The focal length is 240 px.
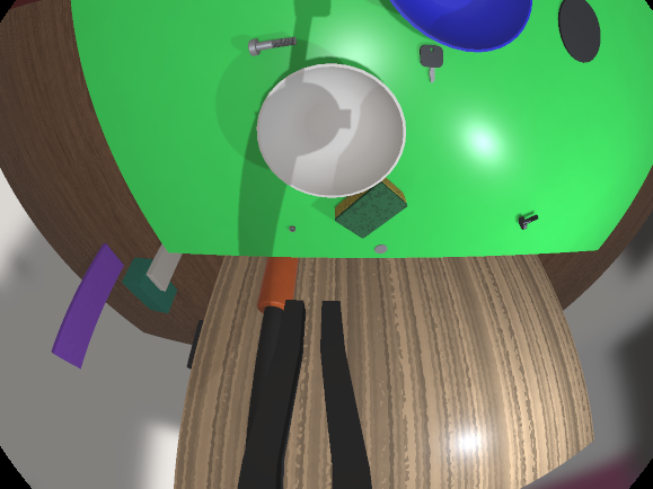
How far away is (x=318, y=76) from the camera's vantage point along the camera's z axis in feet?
0.66

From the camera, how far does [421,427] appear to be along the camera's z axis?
1.410 feet

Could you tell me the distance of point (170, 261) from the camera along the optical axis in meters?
1.69

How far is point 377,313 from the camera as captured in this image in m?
0.64

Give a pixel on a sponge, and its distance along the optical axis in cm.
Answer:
[370, 209], 32.1 cm

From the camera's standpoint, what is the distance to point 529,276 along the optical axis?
26.67 inches

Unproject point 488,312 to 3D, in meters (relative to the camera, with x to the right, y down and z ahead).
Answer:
(0.493, 0.214, 0.612)

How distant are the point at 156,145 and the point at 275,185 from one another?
0.20m

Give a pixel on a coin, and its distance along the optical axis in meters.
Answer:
[380, 249], 0.426 meters

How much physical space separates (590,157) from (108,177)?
2.40 m

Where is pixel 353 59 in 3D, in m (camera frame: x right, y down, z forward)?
(0.028, -0.193, 0.202)

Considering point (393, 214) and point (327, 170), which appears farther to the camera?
point (393, 214)

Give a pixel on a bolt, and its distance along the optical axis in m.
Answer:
(258, 46), 0.181 m

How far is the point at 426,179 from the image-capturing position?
314 millimetres

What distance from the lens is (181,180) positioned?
32.6 cm

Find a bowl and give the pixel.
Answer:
[331,131]

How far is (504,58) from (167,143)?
454 millimetres

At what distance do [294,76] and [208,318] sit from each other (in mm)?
667

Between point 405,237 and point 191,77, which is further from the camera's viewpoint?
point 405,237

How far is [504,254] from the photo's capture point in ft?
1.41

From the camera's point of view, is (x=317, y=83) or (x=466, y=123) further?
(x=466, y=123)

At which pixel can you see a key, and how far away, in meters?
(431,58), 0.188 meters
